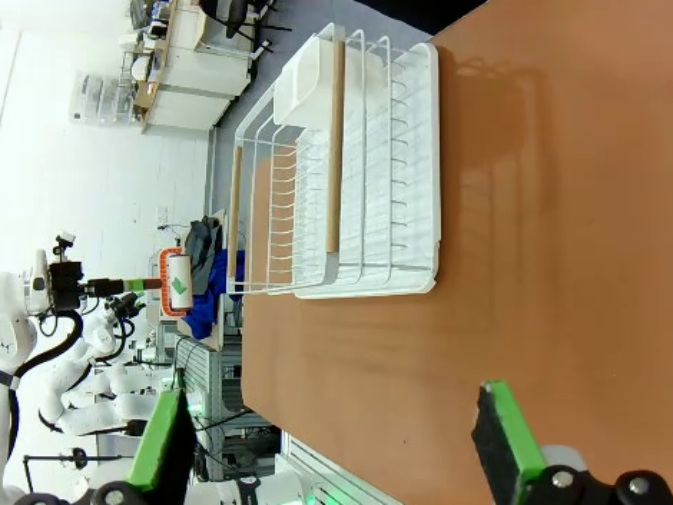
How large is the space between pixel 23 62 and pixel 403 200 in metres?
4.025

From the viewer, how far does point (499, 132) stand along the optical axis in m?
0.538

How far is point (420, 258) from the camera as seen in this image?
64.4 centimetres

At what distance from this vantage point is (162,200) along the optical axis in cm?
391.9

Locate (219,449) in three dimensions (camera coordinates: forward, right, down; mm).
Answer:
(1997, -484, 812)

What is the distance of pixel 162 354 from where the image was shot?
3021mm

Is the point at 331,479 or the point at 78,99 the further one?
the point at 78,99

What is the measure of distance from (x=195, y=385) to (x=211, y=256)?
0.637 m

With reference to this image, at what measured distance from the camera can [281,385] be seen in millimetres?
1074

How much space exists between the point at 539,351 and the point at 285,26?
11.641 feet

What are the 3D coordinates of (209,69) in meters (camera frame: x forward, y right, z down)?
(3.503, -0.910, -1.322)

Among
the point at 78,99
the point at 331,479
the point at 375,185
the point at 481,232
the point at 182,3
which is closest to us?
the point at 481,232

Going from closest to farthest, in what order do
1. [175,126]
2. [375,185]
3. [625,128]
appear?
[625,128], [375,185], [175,126]

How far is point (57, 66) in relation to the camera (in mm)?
3557

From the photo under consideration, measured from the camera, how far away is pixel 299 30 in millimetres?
3244

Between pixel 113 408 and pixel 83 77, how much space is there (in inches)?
111.75

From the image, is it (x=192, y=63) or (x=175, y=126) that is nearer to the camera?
(x=192, y=63)

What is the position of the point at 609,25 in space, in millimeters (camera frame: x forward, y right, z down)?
(395, 247, -210)

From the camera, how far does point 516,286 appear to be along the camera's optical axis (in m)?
0.500

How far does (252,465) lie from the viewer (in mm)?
2208

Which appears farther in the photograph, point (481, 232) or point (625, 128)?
point (481, 232)

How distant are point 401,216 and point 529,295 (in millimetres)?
259

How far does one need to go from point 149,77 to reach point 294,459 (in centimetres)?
319.8
